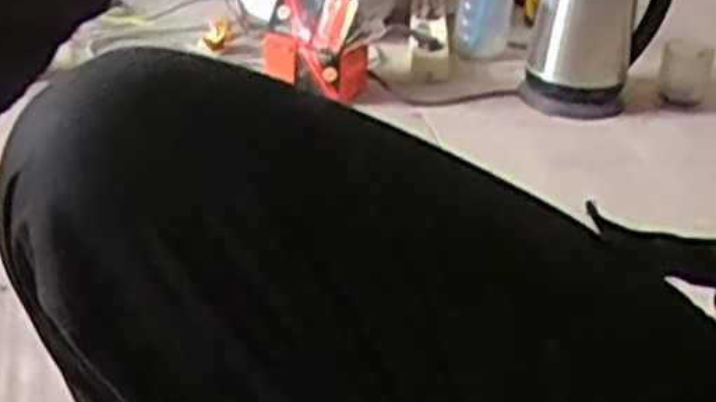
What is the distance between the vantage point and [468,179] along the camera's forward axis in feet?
1.430

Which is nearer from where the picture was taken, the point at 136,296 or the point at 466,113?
the point at 136,296

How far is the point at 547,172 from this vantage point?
1.383 meters

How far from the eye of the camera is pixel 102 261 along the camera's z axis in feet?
1.203

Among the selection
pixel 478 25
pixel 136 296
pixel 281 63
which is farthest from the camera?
pixel 478 25

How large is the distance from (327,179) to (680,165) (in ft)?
3.330

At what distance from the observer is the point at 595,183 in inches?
53.59

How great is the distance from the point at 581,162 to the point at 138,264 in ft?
3.544

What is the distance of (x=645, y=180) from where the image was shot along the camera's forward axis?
1.336 meters

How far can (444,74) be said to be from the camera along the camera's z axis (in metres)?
1.525

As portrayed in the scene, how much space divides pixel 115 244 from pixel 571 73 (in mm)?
1142

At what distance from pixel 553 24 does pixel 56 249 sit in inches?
45.11

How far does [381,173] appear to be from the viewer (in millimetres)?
424

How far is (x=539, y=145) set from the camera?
141.9 cm

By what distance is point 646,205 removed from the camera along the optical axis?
130.6 cm

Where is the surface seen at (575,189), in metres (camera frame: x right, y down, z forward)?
(0.280, -0.015, 1.361)

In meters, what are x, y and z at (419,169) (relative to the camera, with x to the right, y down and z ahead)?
(0.025, -0.013, 0.430)

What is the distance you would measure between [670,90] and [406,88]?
370 millimetres

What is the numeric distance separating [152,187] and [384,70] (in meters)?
1.204

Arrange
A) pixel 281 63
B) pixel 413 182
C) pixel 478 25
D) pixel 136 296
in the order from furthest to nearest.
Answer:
pixel 478 25, pixel 281 63, pixel 413 182, pixel 136 296

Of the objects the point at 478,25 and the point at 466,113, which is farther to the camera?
the point at 478,25

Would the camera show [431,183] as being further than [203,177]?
Yes

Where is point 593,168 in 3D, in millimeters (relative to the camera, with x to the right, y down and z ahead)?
(307, -43, 1376)
